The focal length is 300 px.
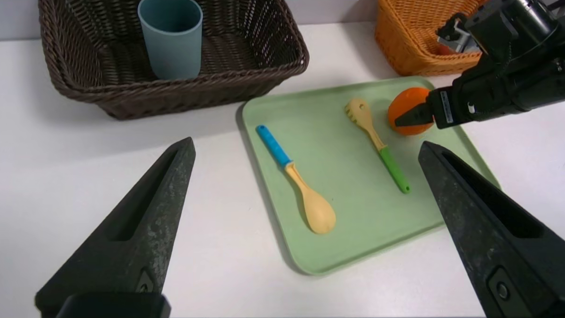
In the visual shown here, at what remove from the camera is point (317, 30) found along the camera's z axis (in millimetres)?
597

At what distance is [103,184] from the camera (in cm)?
36.8

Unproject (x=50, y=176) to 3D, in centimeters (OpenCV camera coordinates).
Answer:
(-27.7, 2.0, 35.8)

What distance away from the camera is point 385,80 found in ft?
1.810

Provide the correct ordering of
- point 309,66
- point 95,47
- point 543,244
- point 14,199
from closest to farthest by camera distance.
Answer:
1. point 543,244
2. point 14,199
3. point 95,47
4. point 309,66

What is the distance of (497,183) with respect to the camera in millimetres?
505

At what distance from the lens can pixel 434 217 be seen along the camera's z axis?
44.9 cm

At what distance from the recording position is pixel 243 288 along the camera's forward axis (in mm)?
348

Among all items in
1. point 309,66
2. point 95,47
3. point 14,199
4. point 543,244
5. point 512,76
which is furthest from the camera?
point 309,66

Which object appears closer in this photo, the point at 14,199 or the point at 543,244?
the point at 543,244

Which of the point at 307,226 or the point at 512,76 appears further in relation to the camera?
the point at 307,226

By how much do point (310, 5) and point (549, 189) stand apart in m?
0.542

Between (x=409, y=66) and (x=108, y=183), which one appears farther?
(x=409, y=66)

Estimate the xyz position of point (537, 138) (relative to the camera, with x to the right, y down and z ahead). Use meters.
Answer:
(0.506, -0.040, 0.592)

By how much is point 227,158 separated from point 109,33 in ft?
0.830

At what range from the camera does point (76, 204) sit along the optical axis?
351mm

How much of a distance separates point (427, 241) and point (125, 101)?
0.430 m

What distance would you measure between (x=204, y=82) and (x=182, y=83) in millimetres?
24

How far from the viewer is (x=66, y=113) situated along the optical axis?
1.310ft

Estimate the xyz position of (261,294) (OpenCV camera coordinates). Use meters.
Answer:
(-0.025, 0.156, 0.350)

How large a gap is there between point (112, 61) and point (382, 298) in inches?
19.37

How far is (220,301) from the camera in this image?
0.337 m

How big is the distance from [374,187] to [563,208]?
359 millimetres
